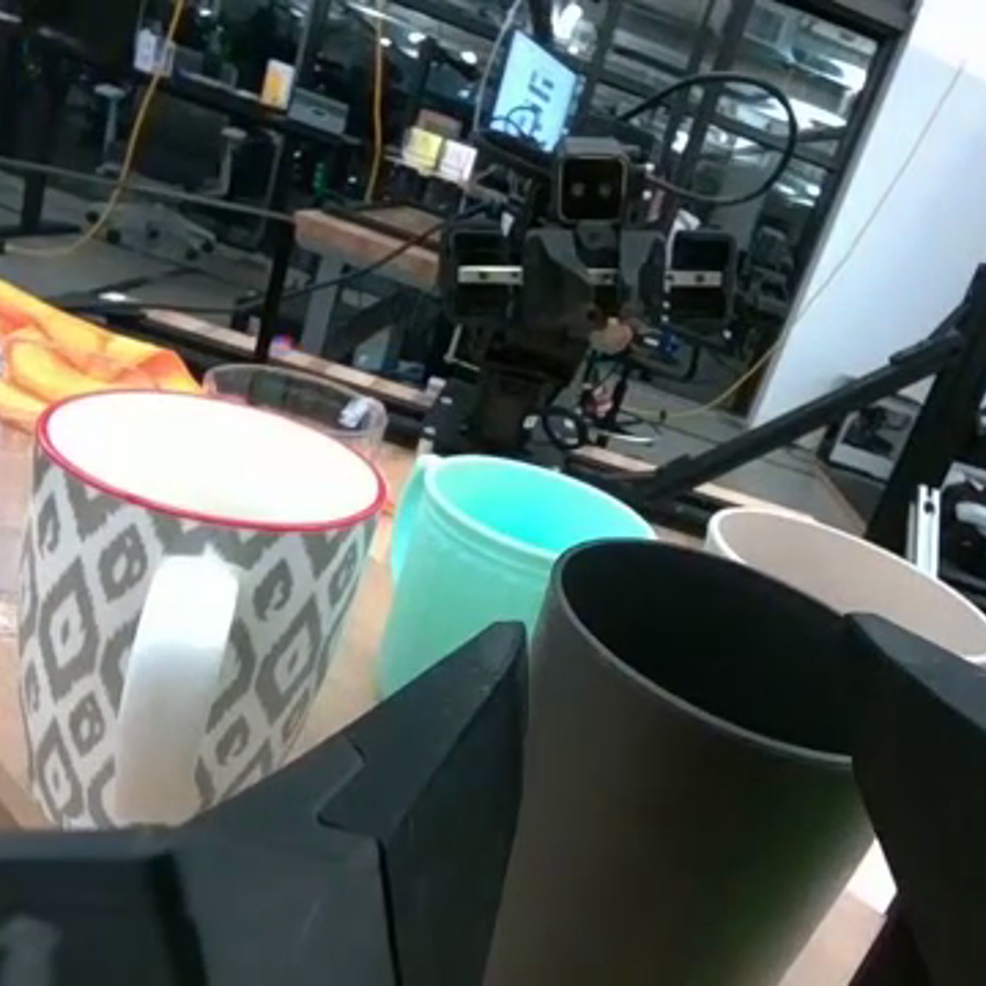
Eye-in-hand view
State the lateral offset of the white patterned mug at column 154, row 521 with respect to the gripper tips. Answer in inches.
My estimate is 4 in left.
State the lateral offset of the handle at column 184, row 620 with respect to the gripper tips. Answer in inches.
My estimate is 4 in left.
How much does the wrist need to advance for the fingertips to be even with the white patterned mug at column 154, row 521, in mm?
That'd be 79 mm.
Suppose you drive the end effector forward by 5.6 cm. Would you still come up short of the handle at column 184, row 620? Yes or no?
Yes.
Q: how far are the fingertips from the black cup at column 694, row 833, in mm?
48 mm.
